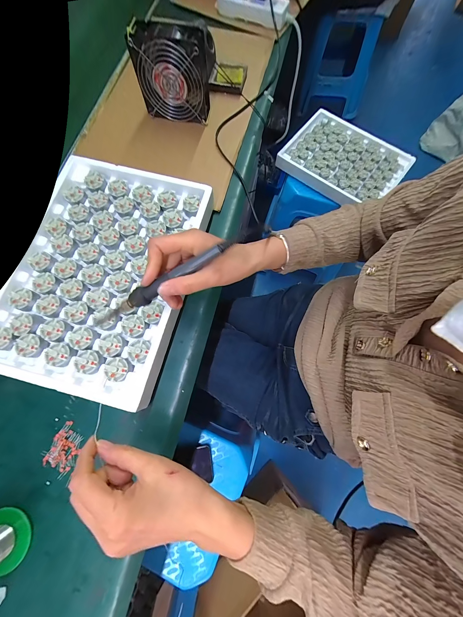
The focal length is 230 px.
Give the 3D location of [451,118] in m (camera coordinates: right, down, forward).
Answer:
(1.221, -1.055, 1.279)

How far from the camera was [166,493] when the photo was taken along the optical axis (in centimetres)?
20.3

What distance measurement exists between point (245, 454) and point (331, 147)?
92.7 cm

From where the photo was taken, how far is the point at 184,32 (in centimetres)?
35.8

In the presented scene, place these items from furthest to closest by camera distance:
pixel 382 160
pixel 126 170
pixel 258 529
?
pixel 382 160, pixel 126 170, pixel 258 529

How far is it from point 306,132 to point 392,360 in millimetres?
801

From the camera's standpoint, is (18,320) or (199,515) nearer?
(199,515)

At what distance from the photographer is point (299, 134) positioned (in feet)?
2.386

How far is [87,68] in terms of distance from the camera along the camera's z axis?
100.5 centimetres

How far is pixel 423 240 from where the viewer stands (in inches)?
8.43

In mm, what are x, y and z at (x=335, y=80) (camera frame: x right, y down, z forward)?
(594, -1298, 1315)

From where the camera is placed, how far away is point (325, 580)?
0.229 meters

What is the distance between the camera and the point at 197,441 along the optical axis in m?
0.549

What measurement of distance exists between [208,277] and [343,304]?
0.275 m

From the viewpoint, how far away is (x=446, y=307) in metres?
0.164

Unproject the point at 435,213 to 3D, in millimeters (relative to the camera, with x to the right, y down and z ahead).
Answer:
(185, -86, 209)

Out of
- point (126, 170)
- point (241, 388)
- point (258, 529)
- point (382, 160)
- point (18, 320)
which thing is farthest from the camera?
point (382, 160)

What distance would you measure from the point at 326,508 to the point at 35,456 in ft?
2.976

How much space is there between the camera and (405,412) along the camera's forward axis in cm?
19.4

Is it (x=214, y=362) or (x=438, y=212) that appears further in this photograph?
(x=214, y=362)

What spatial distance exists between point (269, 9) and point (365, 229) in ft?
1.843

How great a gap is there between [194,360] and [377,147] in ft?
2.834

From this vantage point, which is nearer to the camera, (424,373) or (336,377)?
(424,373)
